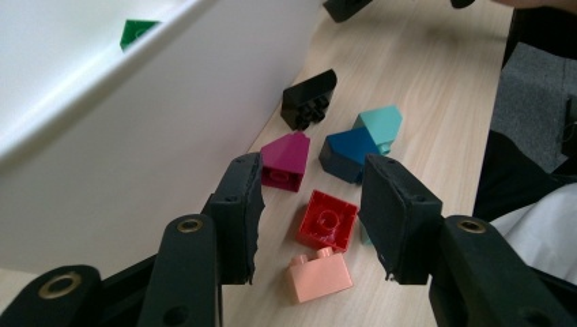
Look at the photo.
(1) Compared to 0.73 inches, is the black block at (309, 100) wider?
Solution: yes
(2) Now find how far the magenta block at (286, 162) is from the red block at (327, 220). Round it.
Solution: 2 inches
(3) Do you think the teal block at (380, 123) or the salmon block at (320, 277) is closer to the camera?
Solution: the salmon block
